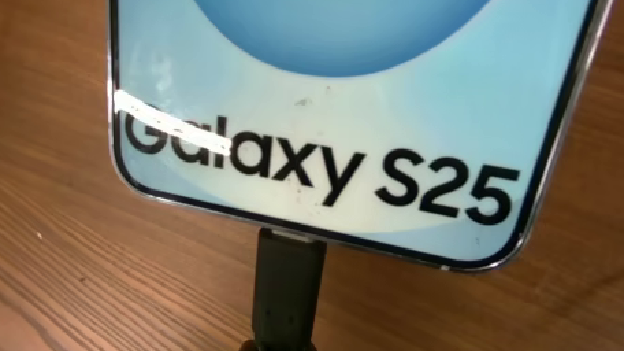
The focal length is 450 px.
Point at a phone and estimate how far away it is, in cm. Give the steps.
Pixel: (345, 84)
Endpoints: (110, 111), (571, 111)
Size in the image = 571 - 110 = 461 px
Physical size ≈ 7.0 cm
Distance = focal length × physical size / size in the image = 450 × 7.0 / 461 = 6.8 cm
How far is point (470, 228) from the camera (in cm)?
6.4
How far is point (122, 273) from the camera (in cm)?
40.6
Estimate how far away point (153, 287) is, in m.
0.395
